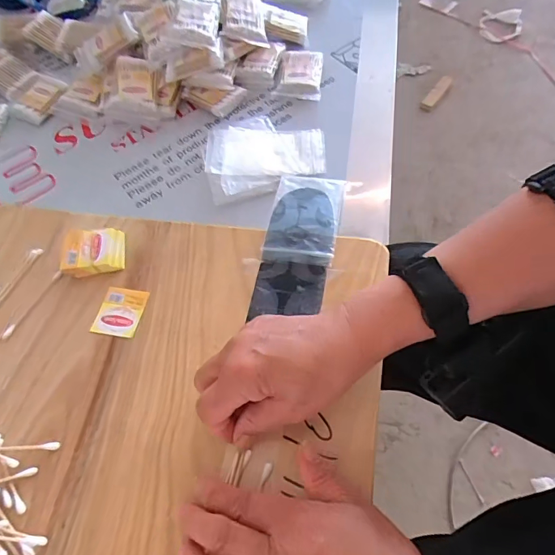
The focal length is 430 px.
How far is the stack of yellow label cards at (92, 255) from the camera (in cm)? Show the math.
Edge pixels: (61, 253), (125, 253)
Physical size ≈ 5.9 cm
Size in the image = 125 − 61 = 64 px
Depth = focal length × physical size / size in the image = 430 × 5.9 / 64 = 39.6 cm
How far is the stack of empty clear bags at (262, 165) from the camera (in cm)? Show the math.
Edge pixels: (204, 170), (323, 138)
Physical size ≈ 14.7 cm
Size in the image = √((323 − 204)² + (170 − 138)²) = 123 px
Depth = focal length × physical size / size in the image = 430 × 14.7 / 123 = 51.4 cm
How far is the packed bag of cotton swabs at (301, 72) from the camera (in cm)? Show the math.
Edge pixels: (298, 50), (298, 100)
Physical size ≈ 6.6 cm
Size in the image = 100 − 50 = 50 px
Depth = focal length × physical size / size in the image = 430 × 6.6 / 50 = 56.8 cm
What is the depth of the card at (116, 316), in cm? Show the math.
Edge pixels: (129, 289), (110, 336)
Physical size ≈ 4.4 cm
Size in the image = √((129 − 110)² + (336 − 289)²) = 51 px
Depth = focal length × physical size / size in the image = 430 × 4.4 / 51 = 37.1 cm
